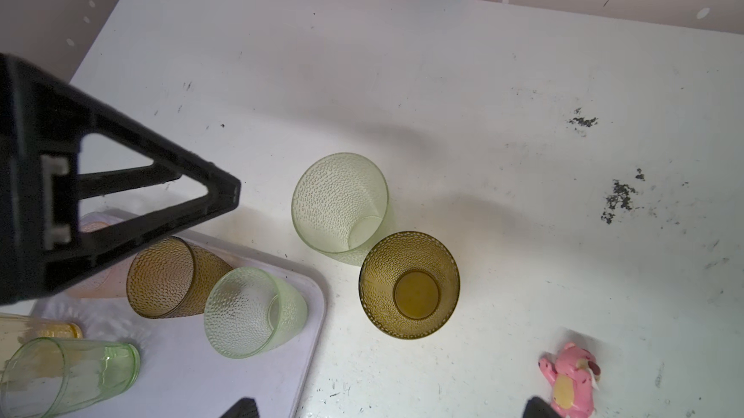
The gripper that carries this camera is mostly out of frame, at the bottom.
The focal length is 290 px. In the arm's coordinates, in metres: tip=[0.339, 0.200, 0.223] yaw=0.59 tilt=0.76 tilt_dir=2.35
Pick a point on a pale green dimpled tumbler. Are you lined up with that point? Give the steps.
Pale green dimpled tumbler: pixel (254, 308)
Where the gripper would land, going straight down: (426, 359)
Offset right in the image ≈ -0.181 m
Offset up in the image ≈ 0.050 m
Image right, in the arm's axes = (cos(yaw), sin(yaw)) = (cos(0.59), sin(0.59)) = (0.831, 0.556)
Image up, in the arm's axes = (-sin(yaw), cos(yaw)) = (-0.556, 0.831)
Move = offset right × image right + offset up × image up = -0.181 × (0.831, 0.556) + 0.050 × (-0.556, 0.831) = (-0.178, -0.059) m
Target = tip + move = (0.339, 0.200) + (-0.178, -0.059) = (0.161, 0.141) m
Distance to move = √((-0.178)² + (-0.059)²) = 0.188 m
Lined up (within 0.02 m)? 0.188 ≥ 0.02, so no
